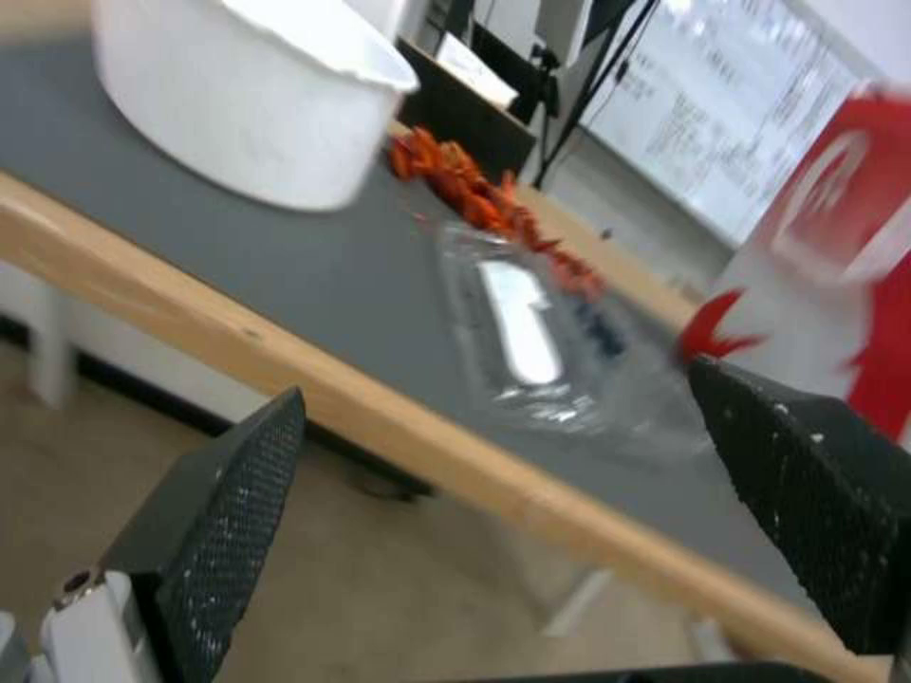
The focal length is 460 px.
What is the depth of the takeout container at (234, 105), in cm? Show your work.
True span ≈ 17.9 cm
Opposite edges: (116, 105), (397, 105)
Apparent span = 397 − 116 = 281 px
Depth = focal length × true span ÷ apparent span = 460 × 17.9 ÷ 281 = 29.3 cm
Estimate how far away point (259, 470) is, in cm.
9.6
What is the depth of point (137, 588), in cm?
6.7
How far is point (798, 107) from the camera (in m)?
2.411
